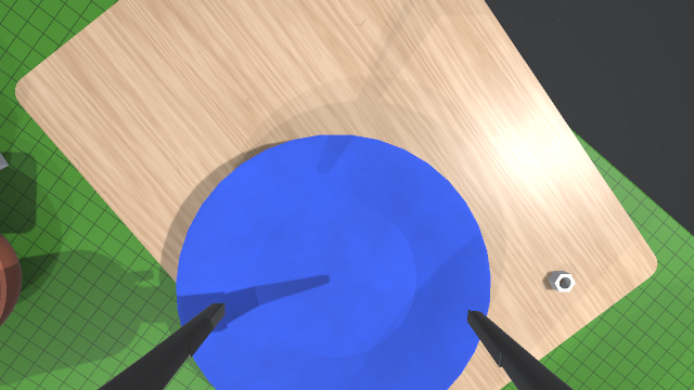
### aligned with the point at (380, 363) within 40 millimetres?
Nope

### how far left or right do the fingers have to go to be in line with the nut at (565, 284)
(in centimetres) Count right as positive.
15

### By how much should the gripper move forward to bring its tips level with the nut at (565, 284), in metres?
0.09

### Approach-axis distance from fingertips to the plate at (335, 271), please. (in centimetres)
8

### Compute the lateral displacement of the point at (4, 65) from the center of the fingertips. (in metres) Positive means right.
-0.21

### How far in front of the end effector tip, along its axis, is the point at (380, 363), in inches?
3

